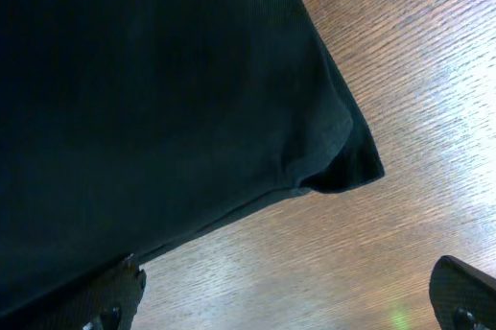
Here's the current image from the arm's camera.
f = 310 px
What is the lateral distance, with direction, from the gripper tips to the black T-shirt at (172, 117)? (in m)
0.060 to the left
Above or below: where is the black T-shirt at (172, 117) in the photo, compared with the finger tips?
above
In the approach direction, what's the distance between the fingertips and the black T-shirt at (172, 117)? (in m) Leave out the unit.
0.083
